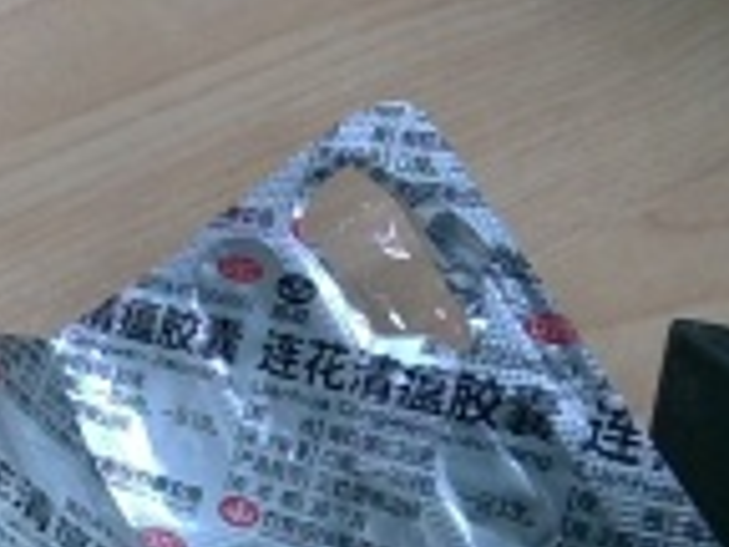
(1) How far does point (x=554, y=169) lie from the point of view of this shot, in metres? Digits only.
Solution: 0.143
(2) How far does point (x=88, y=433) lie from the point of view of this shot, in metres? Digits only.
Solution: 0.093
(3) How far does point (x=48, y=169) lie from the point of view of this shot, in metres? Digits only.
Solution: 0.128
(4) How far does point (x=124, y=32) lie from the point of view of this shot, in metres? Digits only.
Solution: 0.141
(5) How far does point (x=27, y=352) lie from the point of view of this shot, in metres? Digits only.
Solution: 0.093
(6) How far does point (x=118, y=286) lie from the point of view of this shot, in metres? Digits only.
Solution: 0.122
